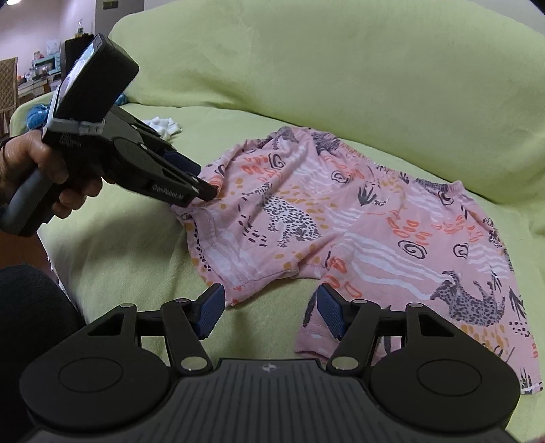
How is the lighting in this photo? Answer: Bright and fairly even
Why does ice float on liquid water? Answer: Ice floats because it is less dense than liquid water.
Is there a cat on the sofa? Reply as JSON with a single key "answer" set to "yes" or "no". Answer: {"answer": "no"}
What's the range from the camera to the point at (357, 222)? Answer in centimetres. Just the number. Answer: 26.6
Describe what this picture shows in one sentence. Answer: A pink patterned piece of clothing lies spread on a pale green sofa, with a hand holding a black gripper device at the left and black gripper jaws along the bottom edge.
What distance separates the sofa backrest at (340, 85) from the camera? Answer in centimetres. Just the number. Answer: 47.7
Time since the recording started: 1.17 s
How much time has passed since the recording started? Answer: 1.17 s
